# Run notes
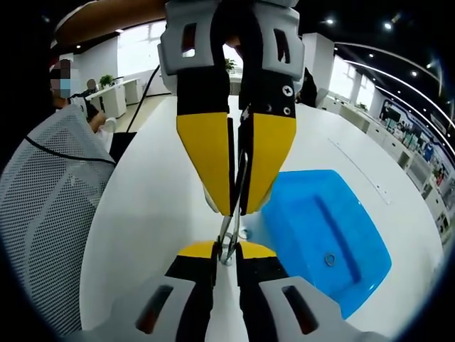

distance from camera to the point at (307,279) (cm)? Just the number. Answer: 8.2
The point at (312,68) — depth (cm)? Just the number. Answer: 287.5
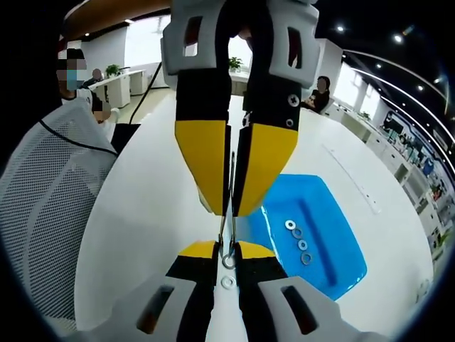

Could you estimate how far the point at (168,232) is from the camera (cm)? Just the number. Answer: 16.3
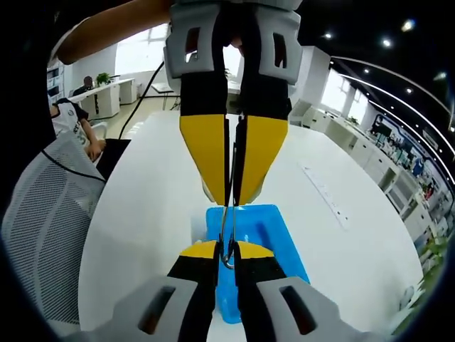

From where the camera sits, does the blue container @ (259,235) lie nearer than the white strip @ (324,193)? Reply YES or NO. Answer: YES
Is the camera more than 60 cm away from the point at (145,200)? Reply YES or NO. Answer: NO
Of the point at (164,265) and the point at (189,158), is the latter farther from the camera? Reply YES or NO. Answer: YES
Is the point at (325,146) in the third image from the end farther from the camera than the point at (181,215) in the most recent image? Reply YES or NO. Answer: YES
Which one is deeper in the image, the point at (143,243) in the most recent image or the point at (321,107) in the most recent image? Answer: point at (321,107) in the most recent image
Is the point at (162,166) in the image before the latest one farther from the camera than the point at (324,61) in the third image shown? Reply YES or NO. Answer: NO
